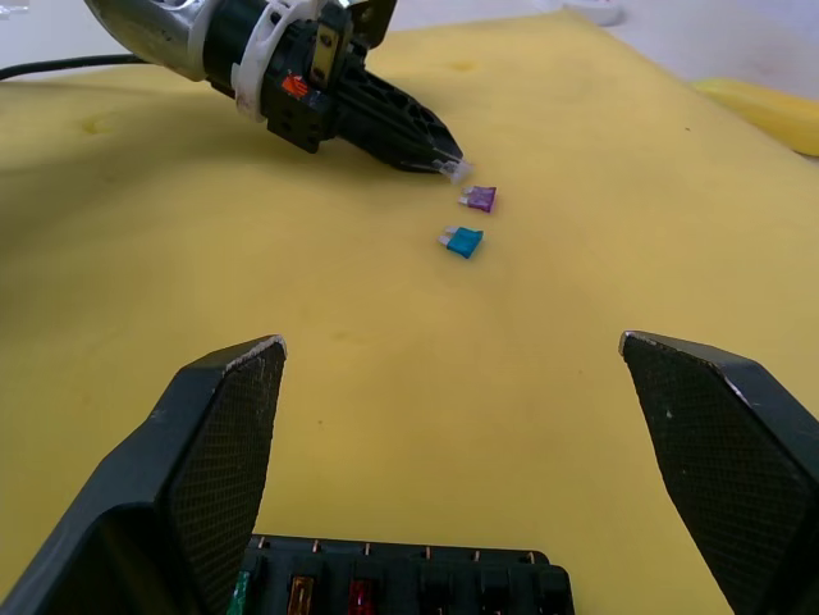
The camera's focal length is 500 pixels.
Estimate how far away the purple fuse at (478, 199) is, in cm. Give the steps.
Actual size: about 1.8 cm
Edges: (461, 197), (494, 201)
Size in pixels = sqrt((494 - 461)^2 + (201 - 197)^2) = 33 px
Distance = focal length * actual size / size in pixels = 500 * 1.8 / 33 = 27.3 cm
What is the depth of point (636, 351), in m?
0.10
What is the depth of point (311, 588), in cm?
12.8
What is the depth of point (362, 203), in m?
0.26
